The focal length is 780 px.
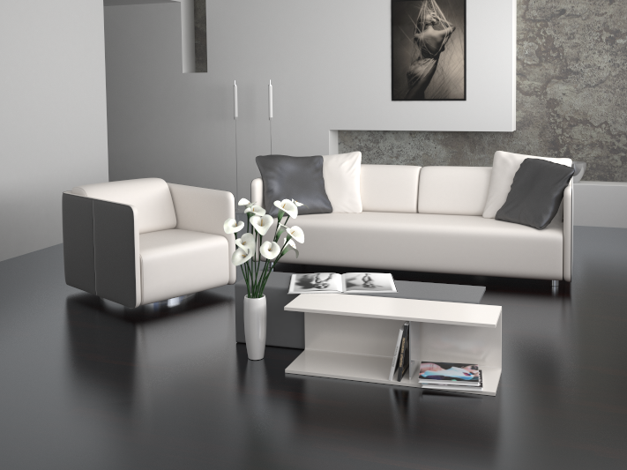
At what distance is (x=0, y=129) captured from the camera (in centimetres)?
601

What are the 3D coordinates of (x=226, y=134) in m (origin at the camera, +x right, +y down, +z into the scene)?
(-0.95, -1.09, 8.39)

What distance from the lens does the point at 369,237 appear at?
214 inches

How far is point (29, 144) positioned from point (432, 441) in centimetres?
454

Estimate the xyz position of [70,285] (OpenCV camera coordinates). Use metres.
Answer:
(-1.59, 0.32, 5.19)

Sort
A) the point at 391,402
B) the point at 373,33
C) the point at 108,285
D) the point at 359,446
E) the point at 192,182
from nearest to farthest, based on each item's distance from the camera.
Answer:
the point at 359,446 < the point at 391,402 < the point at 108,285 < the point at 373,33 < the point at 192,182

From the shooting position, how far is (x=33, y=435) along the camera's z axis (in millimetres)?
3167

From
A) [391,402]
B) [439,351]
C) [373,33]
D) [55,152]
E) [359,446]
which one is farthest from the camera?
[373,33]

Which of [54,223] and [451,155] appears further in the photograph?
[451,155]

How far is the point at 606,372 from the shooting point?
3696 millimetres

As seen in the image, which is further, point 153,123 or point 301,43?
point 153,123

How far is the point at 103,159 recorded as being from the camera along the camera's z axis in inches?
286

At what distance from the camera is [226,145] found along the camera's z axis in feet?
27.6

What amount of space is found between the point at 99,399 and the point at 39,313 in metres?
1.48

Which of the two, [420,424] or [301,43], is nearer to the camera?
[420,424]

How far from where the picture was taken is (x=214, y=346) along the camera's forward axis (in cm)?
413

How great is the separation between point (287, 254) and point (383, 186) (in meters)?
0.93

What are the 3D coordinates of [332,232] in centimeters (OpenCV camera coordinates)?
(13, -2, 550)

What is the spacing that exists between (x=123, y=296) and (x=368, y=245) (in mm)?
1698

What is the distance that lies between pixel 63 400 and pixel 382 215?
2.88 meters

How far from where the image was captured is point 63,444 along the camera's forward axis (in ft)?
10.1

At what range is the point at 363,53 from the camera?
25.2 feet

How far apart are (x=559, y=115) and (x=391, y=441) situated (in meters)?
5.16
